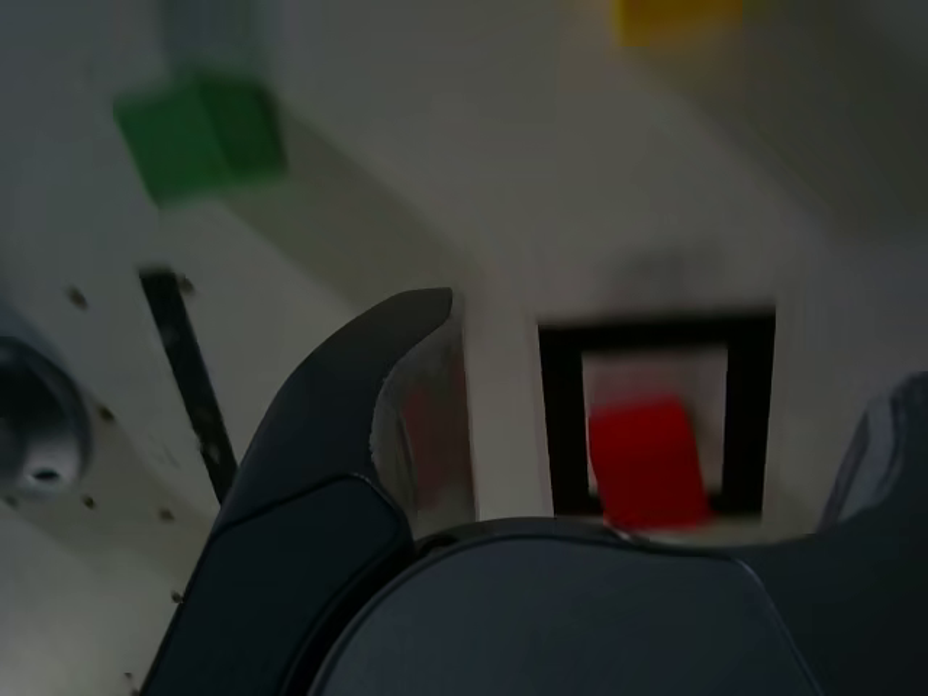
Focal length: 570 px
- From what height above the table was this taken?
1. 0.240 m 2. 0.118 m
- 1
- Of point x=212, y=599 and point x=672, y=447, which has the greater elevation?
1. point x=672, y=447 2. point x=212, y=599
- 2
